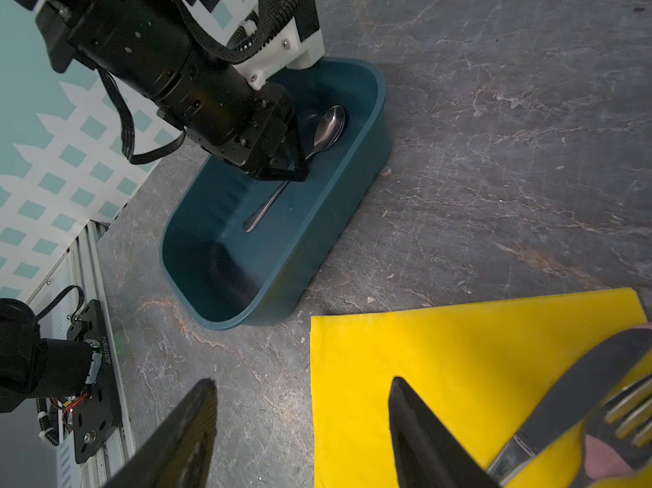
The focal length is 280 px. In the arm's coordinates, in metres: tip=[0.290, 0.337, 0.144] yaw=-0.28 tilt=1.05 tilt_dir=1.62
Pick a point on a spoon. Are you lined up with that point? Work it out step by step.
Spoon: at (331, 123)
Going straight down, the gripper lands at: (390, 398)
Error right in the image ≈ -0.020 m
Error up in the image ≈ 0.247 m
Image right, in the arm's axes = (cos(yaw), sin(yaw)) = (cos(-0.28), sin(-0.28)) = (0.961, -0.276)
Image up, in the arm's axes = (-sin(yaw), cos(yaw)) = (0.276, 0.961)
Move = error right × image right + error up × image up = -0.020 × (0.961, -0.276) + 0.247 × (0.276, 0.961) = (0.049, 0.243) m
Goal = tip + move = (0.290, 0.337) + (0.049, 0.243) = (0.339, 0.580) m
Length of the move = √(0.049² + 0.243²) = 0.248 m
Lined up (within 0.02 m)? 0.248 ≥ 0.02, so no
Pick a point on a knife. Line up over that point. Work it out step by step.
Knife: at (587, 382)
Going straight down, the gripper lands at: (390, 398)
Error right in the image ≈ 0.108 m
Error up in the image ≈ 0.006 m
Image right, in the arm's axes = (cos(yaw), sin(yaw)) = (cos(-0.28), sin(-0.28)) = (0.961, -0.276)
Image up, in the arm's axes = (-sin(yaw), cos(yaw)) = (0.276, 0.961)
Move = error right × image right + error up × image up = 0.108 × (0.961, -0.276) + 0.006 × (0.276, 0.961) = (0.105, -0.024) m
Goal = tip + move = (0.290, 0.337) + (0.105, -0.024) = (0.395, 0.313) m
Length of the move = √(0.105² + (-0.024)²) = 0.108 m
Lined up already (within 0.02 m)? 0.108 ≥ 0.02, so no
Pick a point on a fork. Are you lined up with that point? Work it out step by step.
Fork: at (615, 456)
Going straight down, the gripper lands at: (390, 398)
Error right in the image ≈ 0.106 m
Error up in the image ≈ -0.025 m
Image right, in the arm's axes = (cos(yaw), sin(yaw)) = (cos(-0.28), sin(-0.28)) = (0.961, -0.276)
Image up, in the arm's axes = (-sin(yaw), cos(yaw)) = (0.276, 0.961)
Move = error right × image right + error up × image up = 0.106 × (0.961, -0.276) + (-0.025) × (0.276, 0.961) = (0.095, -0.053) m
Goal = tip + move = (0.290, 0.337) + (0.095, -0.053) = (0.385, 0.284) m
Length of the move = √(0.095² + (-0.053)²) = 0.109 m
Lined up (within 0.02 m)? 0.109 ≥ 0.02, so no
